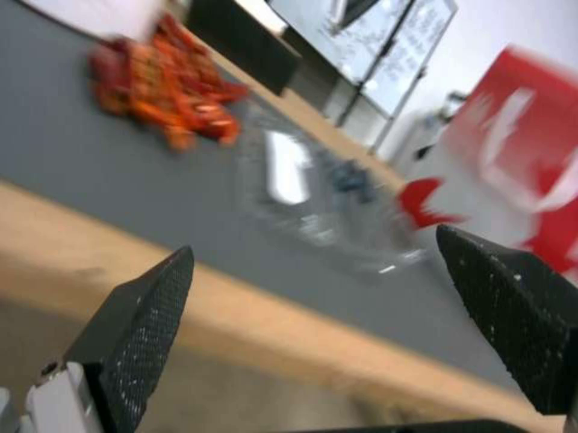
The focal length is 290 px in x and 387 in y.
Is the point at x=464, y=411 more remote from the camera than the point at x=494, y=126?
No.
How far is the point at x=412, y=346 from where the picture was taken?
Approximately 29.0 centimeters.
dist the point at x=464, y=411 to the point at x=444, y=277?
Approximately 27.1 centimeters.
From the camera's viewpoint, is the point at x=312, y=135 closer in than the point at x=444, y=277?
No.
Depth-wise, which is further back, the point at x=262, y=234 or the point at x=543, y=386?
The point at x=262, y=234.
